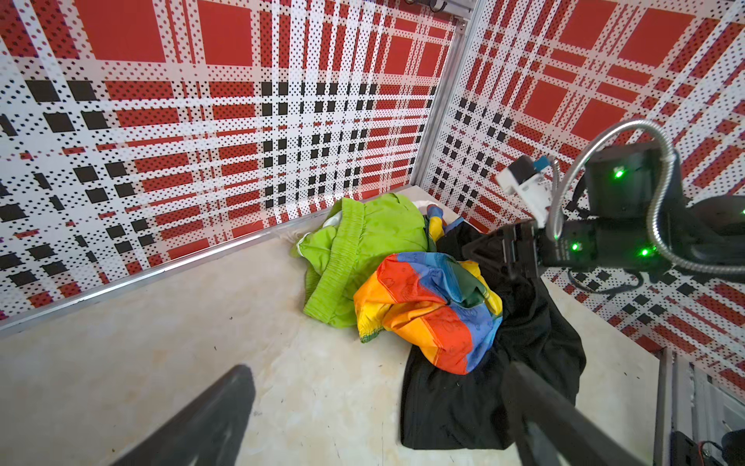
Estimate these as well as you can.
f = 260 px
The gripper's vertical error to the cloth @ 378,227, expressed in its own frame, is 5 inches down.
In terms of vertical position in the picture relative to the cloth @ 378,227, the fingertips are further down.
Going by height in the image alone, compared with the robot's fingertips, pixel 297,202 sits higher.
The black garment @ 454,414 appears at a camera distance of 15 inches.
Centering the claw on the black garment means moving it 5 inches right and 12 inches down.
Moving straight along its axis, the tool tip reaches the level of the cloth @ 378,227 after 16 inches.
